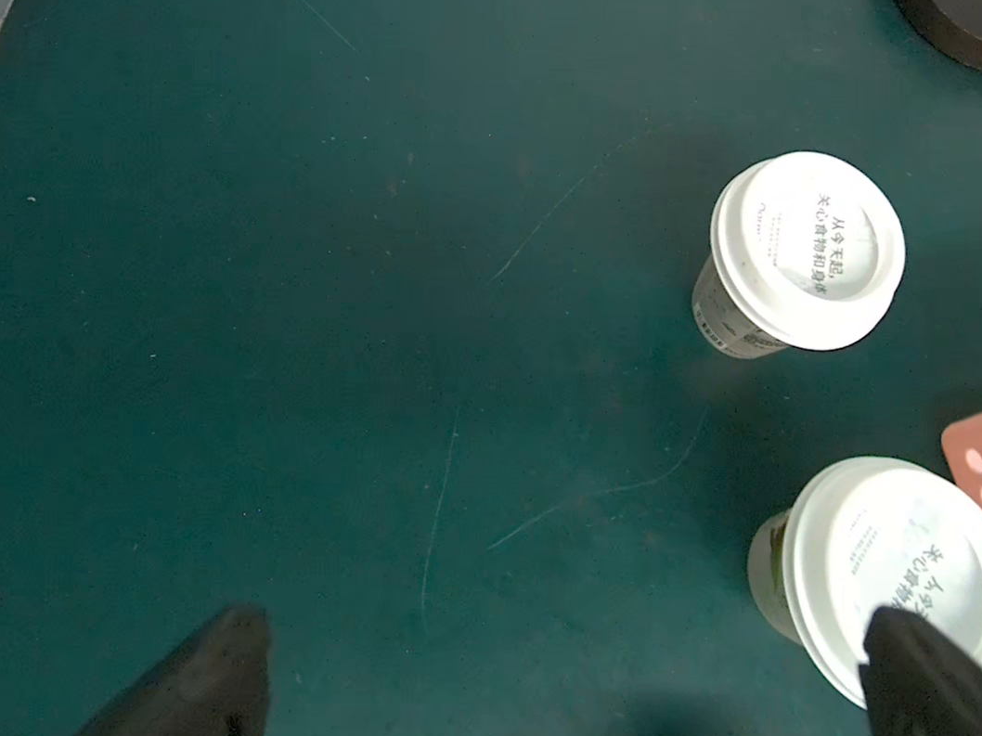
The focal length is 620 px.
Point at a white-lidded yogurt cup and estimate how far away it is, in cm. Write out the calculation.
Location: (797, 280)
Endpoints: (779, 350), (830, 156)
Apparent size = √((830 − 779)² + (350 − 156)²) = 201 px
Real size ≈ 7.5 cm
Distance = focal length × real size / apparent size = 620 × 7.5 / 201 = 23.1 cm
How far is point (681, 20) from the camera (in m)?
0.359
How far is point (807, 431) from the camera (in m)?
0.284
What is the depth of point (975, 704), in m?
0.074
